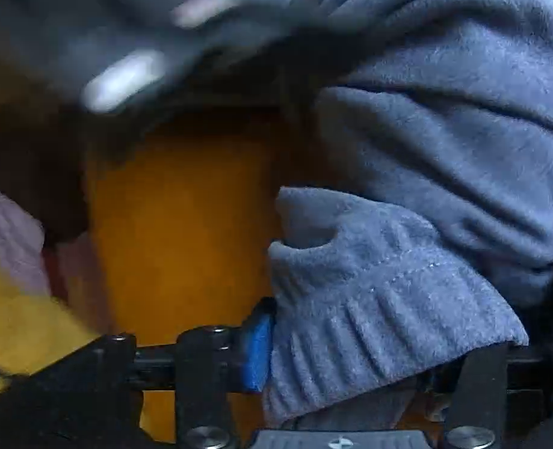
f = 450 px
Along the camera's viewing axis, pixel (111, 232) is 28.2 centimetres out.
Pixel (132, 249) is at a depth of 27.0 centimetres.
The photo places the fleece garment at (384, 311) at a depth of 10.6 centimetres.
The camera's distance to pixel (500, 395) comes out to 6.6 centimetres.
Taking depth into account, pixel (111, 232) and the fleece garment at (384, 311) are 22.2 centimetres apart.
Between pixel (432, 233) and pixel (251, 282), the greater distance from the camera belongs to pixel (251, 282).
